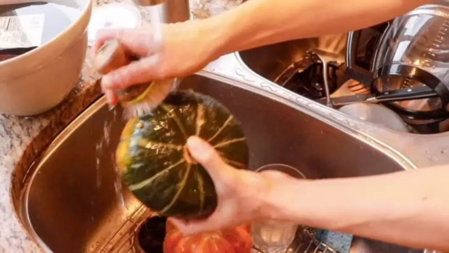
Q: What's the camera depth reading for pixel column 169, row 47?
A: Roughly 108.5 centimeters
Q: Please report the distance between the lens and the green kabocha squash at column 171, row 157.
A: Roughly 102.6 centimeters
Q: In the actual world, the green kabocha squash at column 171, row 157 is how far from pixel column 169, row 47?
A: Roughly 15.5 centimeters
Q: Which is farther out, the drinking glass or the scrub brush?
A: The drinking glass
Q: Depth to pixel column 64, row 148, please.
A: Roughly 123.7 centimeters
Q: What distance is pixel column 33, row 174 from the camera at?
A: Roughly 119.1 centimeters
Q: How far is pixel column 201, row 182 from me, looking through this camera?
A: Roughly 102.1 centimeters
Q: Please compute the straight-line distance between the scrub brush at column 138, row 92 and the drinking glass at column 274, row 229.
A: Roughly 34.5 centimeters
